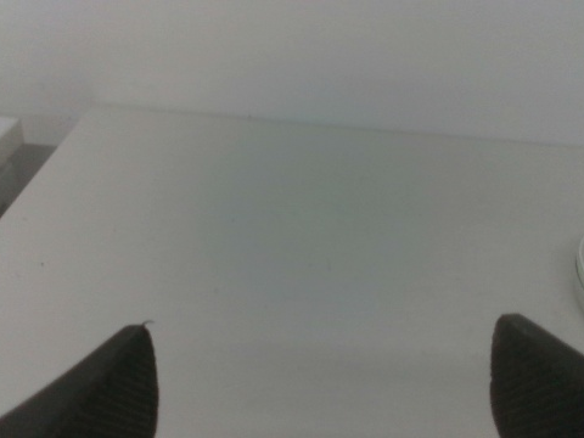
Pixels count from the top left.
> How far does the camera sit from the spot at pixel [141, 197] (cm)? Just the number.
46.4
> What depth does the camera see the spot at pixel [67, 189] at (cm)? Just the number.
46.7
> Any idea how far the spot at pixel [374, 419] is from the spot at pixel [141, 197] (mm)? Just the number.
271
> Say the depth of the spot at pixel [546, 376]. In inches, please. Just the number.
3.6
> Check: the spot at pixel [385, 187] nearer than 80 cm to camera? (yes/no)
Yes.
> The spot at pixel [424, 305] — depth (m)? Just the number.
0.375
